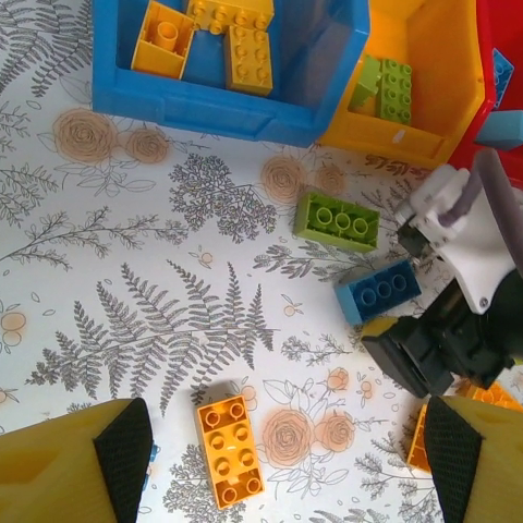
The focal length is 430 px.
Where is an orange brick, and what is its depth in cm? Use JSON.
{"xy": [229, 436], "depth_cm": 26.9}
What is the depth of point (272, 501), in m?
0.29
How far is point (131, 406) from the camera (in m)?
0.09
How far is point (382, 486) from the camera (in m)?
0.33
